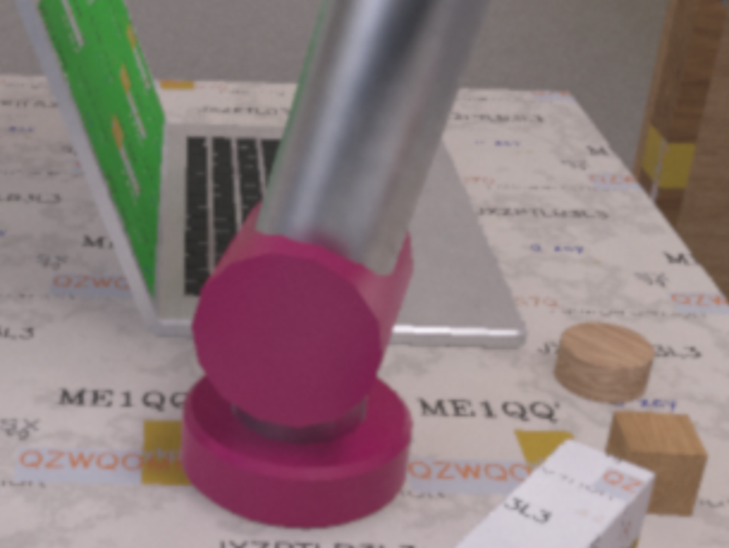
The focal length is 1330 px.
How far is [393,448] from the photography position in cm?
62.7

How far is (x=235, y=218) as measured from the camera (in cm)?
89.4

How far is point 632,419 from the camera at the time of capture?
0.668 metres

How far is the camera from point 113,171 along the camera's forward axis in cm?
75.4

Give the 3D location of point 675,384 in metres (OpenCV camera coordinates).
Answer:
(0.172, 0.062, 0.777)

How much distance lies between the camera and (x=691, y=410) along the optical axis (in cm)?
75.3

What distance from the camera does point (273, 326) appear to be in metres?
0.579

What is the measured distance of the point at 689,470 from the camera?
650 mm

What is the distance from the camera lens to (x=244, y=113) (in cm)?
111.3

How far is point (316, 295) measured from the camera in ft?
1.865
